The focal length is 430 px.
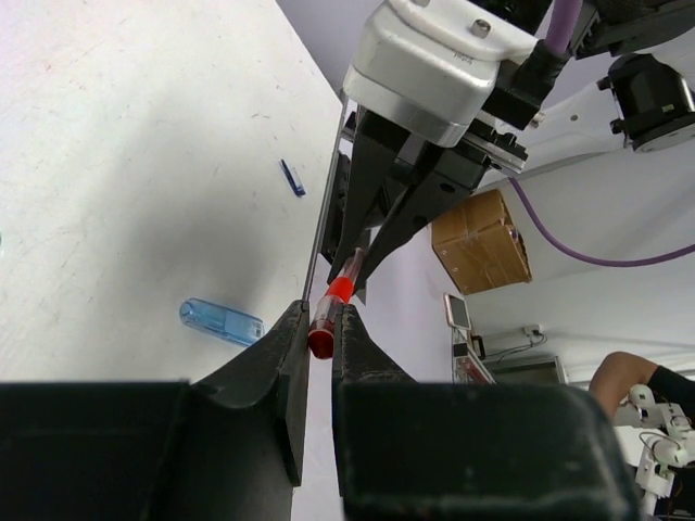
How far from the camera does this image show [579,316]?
7.999ft

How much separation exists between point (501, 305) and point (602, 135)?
7.089 feet

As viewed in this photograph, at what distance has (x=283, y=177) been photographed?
502 millimetres

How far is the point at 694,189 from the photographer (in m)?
0.936

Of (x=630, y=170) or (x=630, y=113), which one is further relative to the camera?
(x=630, y=170)

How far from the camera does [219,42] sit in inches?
18.15

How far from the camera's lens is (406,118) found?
132mm

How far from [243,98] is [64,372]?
0.341 meters

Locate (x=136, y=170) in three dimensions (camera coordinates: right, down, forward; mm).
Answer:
(-156, -72, 325)

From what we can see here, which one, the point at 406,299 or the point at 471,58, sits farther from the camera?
the point at 406,299

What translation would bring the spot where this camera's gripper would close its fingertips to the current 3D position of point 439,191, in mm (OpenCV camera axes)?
(51, -50, 44)

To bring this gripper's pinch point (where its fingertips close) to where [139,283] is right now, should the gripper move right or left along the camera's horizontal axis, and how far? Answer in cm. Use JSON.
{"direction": "left", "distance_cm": 13.7}

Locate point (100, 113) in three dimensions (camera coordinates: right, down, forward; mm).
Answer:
(-176, -111, 311)

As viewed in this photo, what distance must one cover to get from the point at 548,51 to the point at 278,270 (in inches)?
14.05

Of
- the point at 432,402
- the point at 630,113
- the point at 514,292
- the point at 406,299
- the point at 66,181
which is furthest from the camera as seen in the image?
the point at 514,292

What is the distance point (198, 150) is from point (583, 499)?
16.04 inches

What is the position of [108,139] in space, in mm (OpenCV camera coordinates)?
(-170, -92, 311)

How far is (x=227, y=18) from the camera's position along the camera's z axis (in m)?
0.486

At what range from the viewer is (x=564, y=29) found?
0.117 metres

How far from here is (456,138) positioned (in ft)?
0.439

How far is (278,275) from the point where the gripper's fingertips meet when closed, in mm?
303

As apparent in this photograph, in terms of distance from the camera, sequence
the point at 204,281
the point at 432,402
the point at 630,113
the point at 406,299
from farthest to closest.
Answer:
the point at 406,299 → the point at 630,113 → the point at 204,281 → the point at 432,402

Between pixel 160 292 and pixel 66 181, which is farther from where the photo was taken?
pixel 160 292

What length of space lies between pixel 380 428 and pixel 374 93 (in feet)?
0.385

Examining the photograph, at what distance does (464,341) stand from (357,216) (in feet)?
2.693

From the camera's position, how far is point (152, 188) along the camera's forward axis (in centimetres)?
33.4

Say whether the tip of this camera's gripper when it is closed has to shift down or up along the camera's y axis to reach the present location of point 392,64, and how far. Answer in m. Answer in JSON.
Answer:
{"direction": "up", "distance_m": 0.074}
